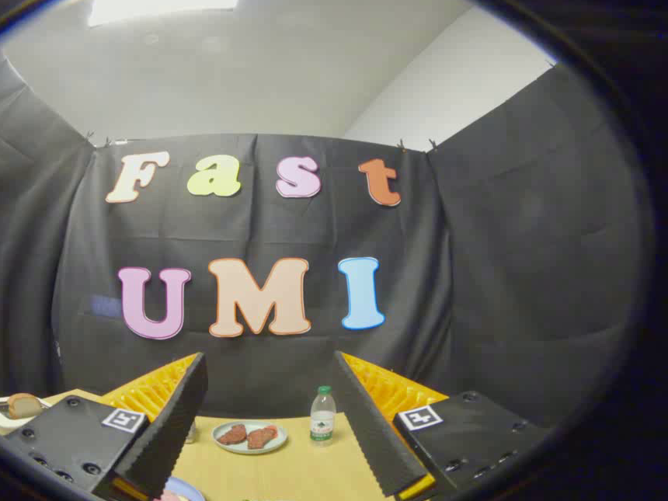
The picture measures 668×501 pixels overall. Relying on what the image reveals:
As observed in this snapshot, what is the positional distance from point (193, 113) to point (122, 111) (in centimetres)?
70.8

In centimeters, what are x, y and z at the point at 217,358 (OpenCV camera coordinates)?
(-39.2, 44.3, 75.7)

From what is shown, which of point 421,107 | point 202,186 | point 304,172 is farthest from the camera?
point 421,107

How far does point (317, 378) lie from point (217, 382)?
369 millimetres

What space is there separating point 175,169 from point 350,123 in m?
1.891

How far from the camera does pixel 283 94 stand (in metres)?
1.782

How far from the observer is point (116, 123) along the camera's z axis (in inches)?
56.14

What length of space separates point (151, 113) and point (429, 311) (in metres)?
2.665

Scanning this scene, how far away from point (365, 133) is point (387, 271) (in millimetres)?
1704

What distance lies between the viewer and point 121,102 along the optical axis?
1247 millimetres

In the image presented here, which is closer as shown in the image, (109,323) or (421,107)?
(109,323)

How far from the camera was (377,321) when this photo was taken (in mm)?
969

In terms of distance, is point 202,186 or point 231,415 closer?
point 231,415

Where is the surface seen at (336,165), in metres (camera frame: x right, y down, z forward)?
(0.030, -0.482, 1.214)

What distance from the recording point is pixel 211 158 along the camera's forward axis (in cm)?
103.1

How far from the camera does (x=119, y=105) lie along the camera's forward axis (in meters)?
1.255

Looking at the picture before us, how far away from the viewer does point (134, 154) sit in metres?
0.921

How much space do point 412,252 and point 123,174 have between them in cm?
144.5

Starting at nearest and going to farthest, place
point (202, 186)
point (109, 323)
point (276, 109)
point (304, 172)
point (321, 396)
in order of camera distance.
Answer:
point (321, 396) → point (109, 323) → point (202, 186) → point (304, 172) → point (276, 109)

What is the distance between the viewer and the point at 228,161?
1050mm

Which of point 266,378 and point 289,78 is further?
point 289,78

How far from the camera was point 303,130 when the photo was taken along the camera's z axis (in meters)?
2.269

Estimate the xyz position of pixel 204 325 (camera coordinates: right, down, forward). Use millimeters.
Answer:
(-449, 312, 784)
